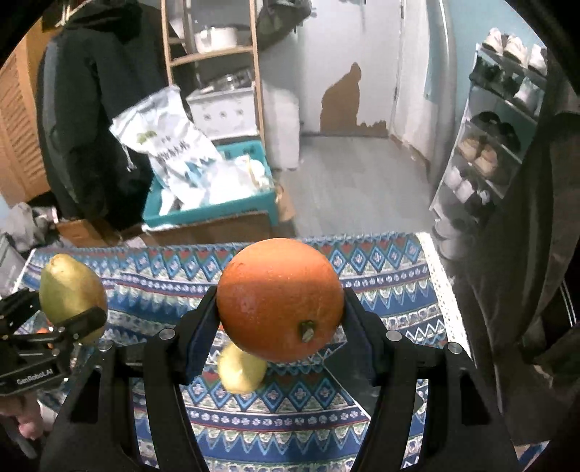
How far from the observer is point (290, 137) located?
107.4cm

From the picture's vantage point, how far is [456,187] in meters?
0.743

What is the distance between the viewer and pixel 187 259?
37.4 centimetres

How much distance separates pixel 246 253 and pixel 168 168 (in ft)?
1.778

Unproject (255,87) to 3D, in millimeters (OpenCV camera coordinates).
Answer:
(-77, -460, 587)

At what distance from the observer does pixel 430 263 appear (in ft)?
1.079

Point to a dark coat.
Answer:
(90, 109)

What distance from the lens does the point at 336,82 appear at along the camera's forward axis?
48.19 inches

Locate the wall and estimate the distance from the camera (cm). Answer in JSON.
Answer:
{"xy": [340, 105], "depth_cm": 135.9}

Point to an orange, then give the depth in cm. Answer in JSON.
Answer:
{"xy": [280, 299], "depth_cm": 8.5}

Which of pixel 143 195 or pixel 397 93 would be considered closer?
pixel 143 195

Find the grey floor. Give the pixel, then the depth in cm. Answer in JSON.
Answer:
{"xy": [355, 181], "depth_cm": 114.3}

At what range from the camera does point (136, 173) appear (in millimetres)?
565

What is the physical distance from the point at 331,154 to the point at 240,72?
845 millimetres

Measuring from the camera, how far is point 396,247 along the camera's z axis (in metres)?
0.364

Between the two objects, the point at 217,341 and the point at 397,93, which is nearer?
the point at 217,341

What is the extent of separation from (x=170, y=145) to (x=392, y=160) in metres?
1.321

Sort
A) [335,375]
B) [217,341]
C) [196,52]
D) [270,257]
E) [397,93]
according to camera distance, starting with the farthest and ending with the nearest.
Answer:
[397,93] → [196,52] → [217,341] → [335,375] → [270,257]

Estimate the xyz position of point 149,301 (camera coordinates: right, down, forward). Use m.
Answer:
(-0.224, 0.114, 0.325)

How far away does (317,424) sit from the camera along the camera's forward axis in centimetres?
21.1

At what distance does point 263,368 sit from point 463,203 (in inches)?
38.16
